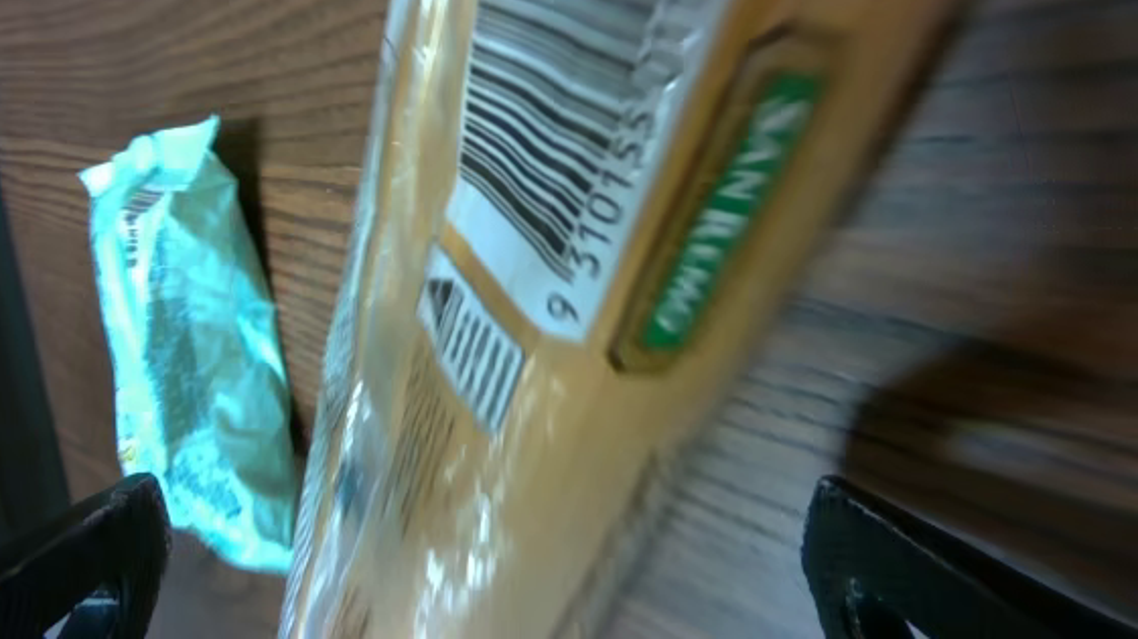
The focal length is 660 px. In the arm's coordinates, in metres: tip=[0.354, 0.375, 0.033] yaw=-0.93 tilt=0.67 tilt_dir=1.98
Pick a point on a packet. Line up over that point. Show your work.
Packet: at (648, 59)
Spot straight below the gripper: (481, 512)
Offset right in the image ~ 0.026 m
Offset up in the image ~ 0.062 m
Image right, in the arm's axes = (cos(yaw), sin(yaw)) = (cos(-0.93), sin(-0.93)) = (0.598, -0.802)
Image up, in the arm's axes = (-sin(yaw), cos(yaw)) = (0.802, 0.598)
Move = offset right * image right + offset up * image up = 0.026 * (0.598, -0.802) + 0.062 * (0.802, 0.598) = (0.065, 0.016) m
Goal = tip + move = (0.354, 0.375) + (0.065, 0.016) = (0.419, 0.391) m
Distance to move = sqrt(0.065**2 + 0.016**2) = 0.067 m
Lined up before moving (within 0.02 m)? 0.067 >= 0.02, so no
